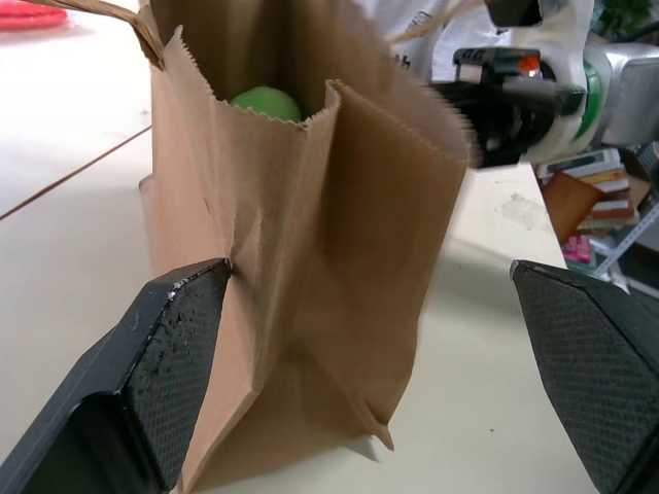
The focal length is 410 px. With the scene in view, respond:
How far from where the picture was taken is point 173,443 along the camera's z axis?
0.224 ft

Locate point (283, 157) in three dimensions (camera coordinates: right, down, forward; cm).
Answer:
(-0.8, -1.6, 7.1)

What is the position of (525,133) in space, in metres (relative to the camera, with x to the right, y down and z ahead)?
(0.105, -0.061, 0.214)

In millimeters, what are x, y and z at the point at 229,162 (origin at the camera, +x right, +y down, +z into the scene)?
(-20, -17, 81)

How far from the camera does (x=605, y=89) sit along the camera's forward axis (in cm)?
22.7

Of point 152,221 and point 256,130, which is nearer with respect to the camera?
point 256,130

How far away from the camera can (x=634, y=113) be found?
0.776 feet

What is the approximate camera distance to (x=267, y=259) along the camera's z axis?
86 mm

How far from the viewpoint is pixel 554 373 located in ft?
0.27

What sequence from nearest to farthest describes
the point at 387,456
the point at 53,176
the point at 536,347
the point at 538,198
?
1. the point at 536,347
2. the point at 387,456
3. the point at 53,176
4. the point at 538,198

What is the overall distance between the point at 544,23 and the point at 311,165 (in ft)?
0.66

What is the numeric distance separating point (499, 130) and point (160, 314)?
0.673 feet

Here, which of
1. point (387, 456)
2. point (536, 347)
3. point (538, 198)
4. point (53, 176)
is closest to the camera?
point (536, 347)

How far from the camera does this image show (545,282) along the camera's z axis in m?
0.09

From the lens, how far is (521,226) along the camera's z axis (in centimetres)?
40.3

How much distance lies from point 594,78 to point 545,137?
4.8 centimetres

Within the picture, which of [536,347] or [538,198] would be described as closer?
[536,347]

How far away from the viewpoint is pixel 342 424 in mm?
182

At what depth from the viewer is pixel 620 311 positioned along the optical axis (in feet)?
0.23

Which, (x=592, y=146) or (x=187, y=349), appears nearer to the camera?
(x=187, y=349)

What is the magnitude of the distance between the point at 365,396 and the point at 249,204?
0.12 metres

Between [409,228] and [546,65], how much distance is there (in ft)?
0.59

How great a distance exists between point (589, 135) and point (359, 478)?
0.23m
